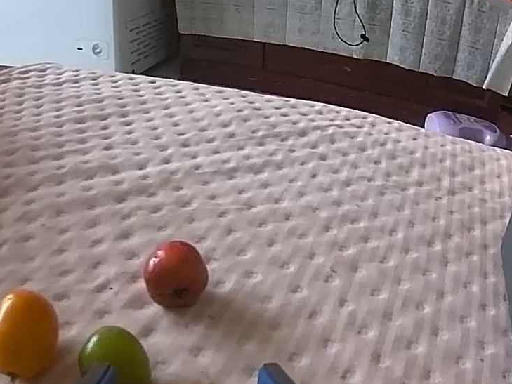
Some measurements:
**Question:** Considering only width, is the red fruit at (175,273) too wide to pass between fingers opened to 7 cm? Write 1 for yes and 0 for no.
**Answer:** 0

**Question:** Against the red fruit at (175,273), is the orange fruit at (22,333) down or up in the picture?
**Answer:** down

**Question:** Which direction, right or left, would a robot push the red fruit at (175,273) to get it to the orange fruit at (22,333)?
**Answer:** left

